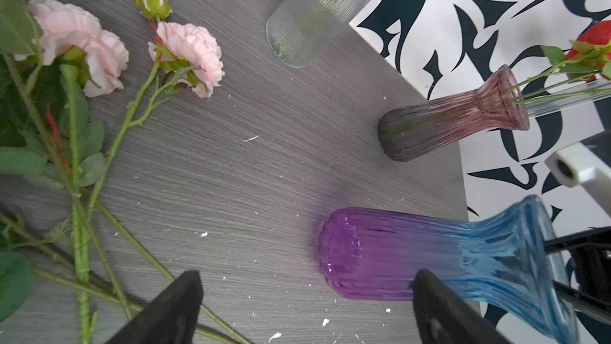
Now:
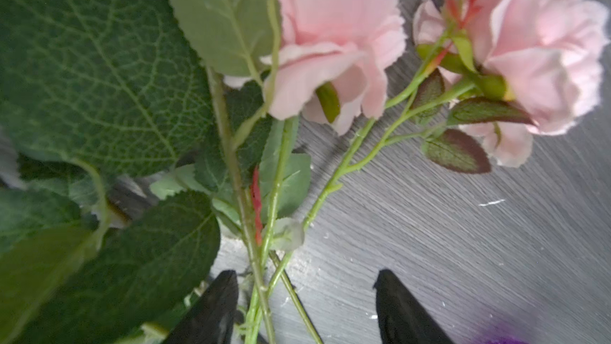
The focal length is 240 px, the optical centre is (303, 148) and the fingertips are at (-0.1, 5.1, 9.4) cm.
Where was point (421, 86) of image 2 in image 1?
[158, 74]
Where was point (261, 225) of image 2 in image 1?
[69, 166]
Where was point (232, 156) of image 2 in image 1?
[27, 97]
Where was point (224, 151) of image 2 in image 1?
[21, 97]
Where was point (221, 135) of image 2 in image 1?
[17, 86]
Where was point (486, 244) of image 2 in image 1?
[263, 164]
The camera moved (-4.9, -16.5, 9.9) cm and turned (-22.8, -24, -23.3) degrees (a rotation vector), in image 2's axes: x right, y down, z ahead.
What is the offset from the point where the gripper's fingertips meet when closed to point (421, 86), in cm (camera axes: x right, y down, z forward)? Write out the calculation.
Same point in image 1: (158, 74)
Lens distortion: small
Without the rotation = (158, 74) rotated by (22.8, 24, 23.3) degrees = (316, -73)
Shift in y = -73 − 86 = -159 px
Pixels from centre = -73 − 148 = -221 px
Depth = (focal length × move down − pixels from centre × move ahead) ÷ shift = (240 × (-16.5) − (-221) × 9.9) ÷ (-159) = (-3960 − (-2187.9)) ÷ (-159) = -1772.1 ÷ (-159) = 11.1 cm
Right of the camera ≈ 5.4 cm
Down from the camera ≈ -2.7 cm
Offset = (right, down, depth) − fingertips = (5.4, -2.7, 11.1) − (-0.1, 5.1, 9.4) = (5.5, -7.8, 1.7) cm
Between the fingers? no
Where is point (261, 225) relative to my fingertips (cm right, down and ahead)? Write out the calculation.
Same point in image 1: (69, 166)
Lens distortion: small
Without the rotation = (69, 166) rotated by (22.8, 24, 23.3) degrees = (226, 12)
Shift in y = 12 − 225 = -213 px
Pixels from centre = 12 − 148 = -136 px
Depth = (focal length × move down − pixels from centre × move ahead) ÷ shift = (240 × (-16.5) − (-136) × 9.9) ÷ (-213) = (-3960 − (-1346.4)) ÷ (-213) = -2613.6 ÷ (-213) = 12.3 cm
Right of the camera ≈ -2.2 cm
Down from the camera ≈ 3.7 cm
Offset = (right, down, depth) − fingertips = (-2.2, 3.7, 12.3) − (-0.1, 5.1, 9.4) = (-2.1, -1.4, 2.9) cm
Between the fingers? no
